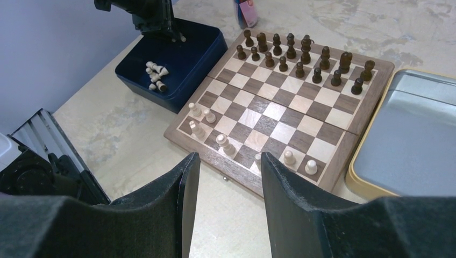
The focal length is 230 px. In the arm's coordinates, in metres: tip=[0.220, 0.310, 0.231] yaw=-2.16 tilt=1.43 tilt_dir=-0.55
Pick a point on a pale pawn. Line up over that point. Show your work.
Pale pawn: pixel (209, 115)
Where the gripper would land: (274, 218)
Error right in the image ≈ -0.087 m
Error up in the image ≈ 0.162 m
Image right, in the arm's axes = (cos(yaw), sin(yaw)) = (cos(-2.16), sin(-2.16)) = (-0.556, -0.831)
Image up, in the arm's axes = (-sin(yaw), cos(yaw)) = (0.831, -0.556)
Move = error right × image right + error up × image up = -0.087 × (-0.556, -0.831) + 0.162 × (0.831, -0.556) = (0.183, -0.018) m
New position = tip + move = (0.220, 0.310) + (0.183, -0.018) = (0.403, 0.292) m
Length of the move = √(0.183² + (-0.018)²) = 0.184 m
Lined up before moving (within 0.02 m)? 0.184 ≥ 0.02, so no
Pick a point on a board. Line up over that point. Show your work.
Board: pixel (280, 113)
Where the gripper would land: (274, 218)
Error right in the image ≈ 0.029 m
Error up in the image ≈ 0.156 m
Image right, in the arm's axes = (cos(yaw), sin(yaw)) = (cos(-2.16), sin(-2.16)) = (-0.556, -0.831)
Image up, in the arm's axes = (-sin(yaw), cos(yaw)) = (0.831, -0.556)
Move = error right × image right + error up × image up = 0.029 × (-0.556, -0.831) + 0.156 × (0.831, -0.556) = (0.114, -0.111) m
New position = tip + move = (0.220, 0.310) + (0.114, -0.111) = (0.334, 0.199) m
Length of the move = √(0.114² + (-0.111)²) = 0.159 m
Lined up before moving (within 0.02 m)? 0.159 ≥ 0.02, so no
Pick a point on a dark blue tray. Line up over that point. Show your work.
Dark blue tray: pixel (189, 57)
Where the gripper would land: (274, 218)
Error right in the image ≈ -0.157 m
Error up in the image ≈ 0.352 m
Image right, in the arm's axes = (cos(yaw), sin(yaw)) = (cos(-2.16), sin(-2.16)) = (-0.556, -0.831)
Image up, in the arm's axes = (-sin(yaw), cos(yaw)) = (0.831, -0.556)
Move = error right × image right + error up × image up = -0.157 × (-0.556, -0.831) + 0.352 × (0.831, -0.556) = (0.380, -0.065) m
New position = tip + move = (0.220, 0.310) + (0.380, -0.065) = (0.600, 0.245) m
Length of the move = √(0.380² + (-0.065)²) = 0.386 m
Lined up before moving (within 0.02 m)? 0.386 ≥ 0.02, so no
